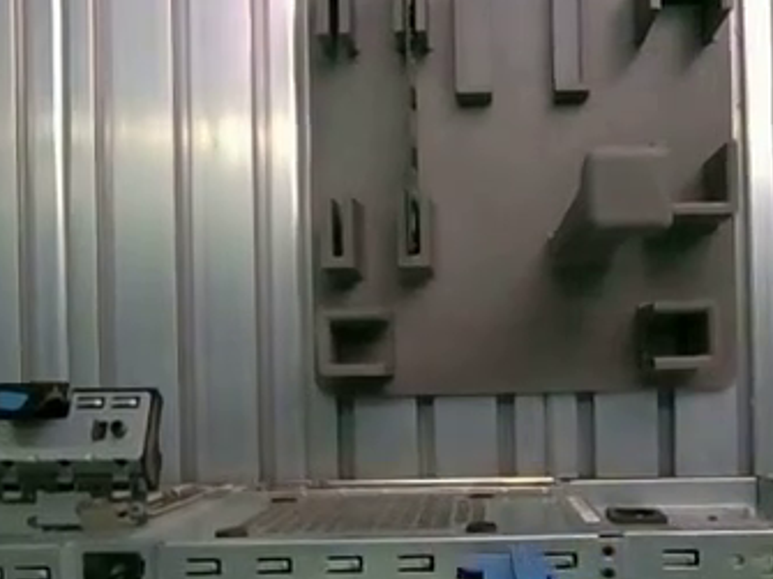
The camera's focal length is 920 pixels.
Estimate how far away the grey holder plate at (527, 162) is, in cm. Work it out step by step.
Actual size ≈ 20.0 cm
Opposite edges: (312, 174), (737, 163)
Size in pixels = sqrt((737 - 312)^2 + (174 - 163)^2) = 425 px
Depth = focal length * actual size / size in pixels = 920 * 20.0 / 425 = 43.3 cm
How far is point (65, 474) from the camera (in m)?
0.323
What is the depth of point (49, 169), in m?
0.452
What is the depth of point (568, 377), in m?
0.446
